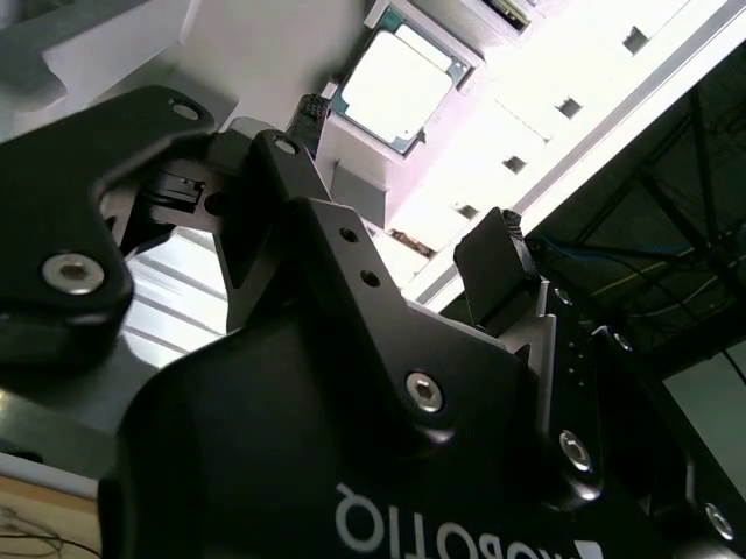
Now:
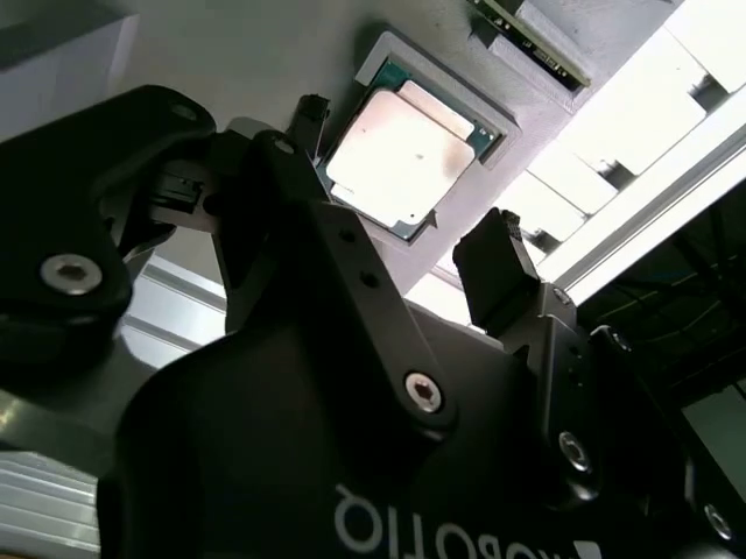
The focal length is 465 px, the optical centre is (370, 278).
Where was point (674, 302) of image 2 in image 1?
[672, 275]
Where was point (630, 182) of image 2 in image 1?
[576, 111]
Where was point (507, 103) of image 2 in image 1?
[477, 44]
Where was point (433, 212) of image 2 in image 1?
[422, 131]
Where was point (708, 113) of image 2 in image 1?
[633, 54]
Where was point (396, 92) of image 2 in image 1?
[394, 33]
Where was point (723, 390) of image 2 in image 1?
[712, 357]
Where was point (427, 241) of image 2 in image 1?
[418, 157]
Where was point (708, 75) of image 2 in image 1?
[633, 26]
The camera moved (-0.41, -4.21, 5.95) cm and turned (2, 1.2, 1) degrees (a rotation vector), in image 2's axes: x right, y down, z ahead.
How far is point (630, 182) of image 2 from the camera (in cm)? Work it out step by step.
In image 1: (576, 111)
Lens distortion: small
With the camera's turn undone = (576, 111) rotated by (-2, -1.2, -1) degrees = (559, 127)
Parallax in x = 559 - 630 = -71 px
Pixels from centre = 559 - 370 = 189 px
Depth = (focal length * move right - pixels from centre * move ahead) / parallax = (465 * (-0.41) - 189 * 5.95) / (-71) = (-190.65 - 1124.55) / (-71) = -1315.2 / (-71) = 18.5 cm
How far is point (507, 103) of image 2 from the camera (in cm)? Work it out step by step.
In image 1: (477, 44)
Lens distortion: small
With the camera's turn undone = (477, 44) rotated by (-2, -1.2, -1) degrees = (461, 63)
Parallax in x = 461 - 507 = -46 px
Pixels from centre = 461 - 370 = 91 px
Depth = (focal length * move right - pixels from centre * move ahead) / parallax = (465 * (-0.41) - 91 * 5.95) / (-46) = (-190.65 - 541.45) / (-46) = -732.1 / (-46) = 15.9 cm
